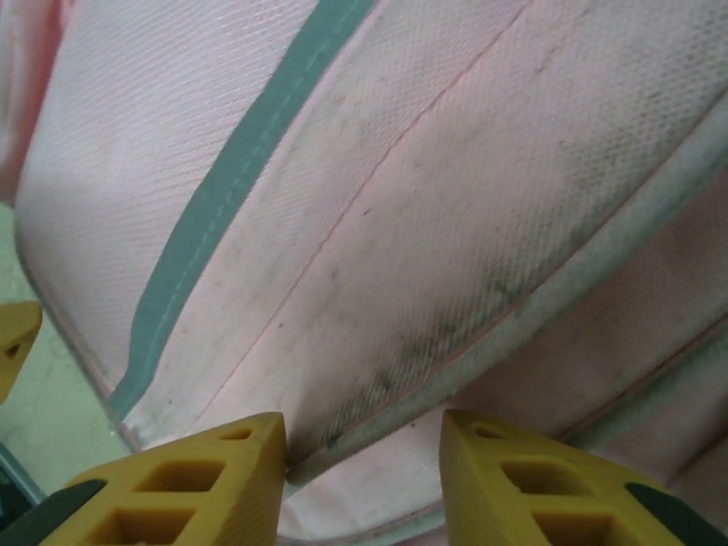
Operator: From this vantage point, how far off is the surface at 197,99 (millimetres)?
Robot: 114 millimetres
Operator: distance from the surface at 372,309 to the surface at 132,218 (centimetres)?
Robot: 8.6 centimetres
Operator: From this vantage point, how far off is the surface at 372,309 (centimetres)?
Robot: 9.1 centimetres
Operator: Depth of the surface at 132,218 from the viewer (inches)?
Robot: 5.2 inches
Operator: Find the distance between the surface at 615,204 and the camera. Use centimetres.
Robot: 6.8 centimetres
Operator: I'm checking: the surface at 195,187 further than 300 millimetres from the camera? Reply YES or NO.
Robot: NO
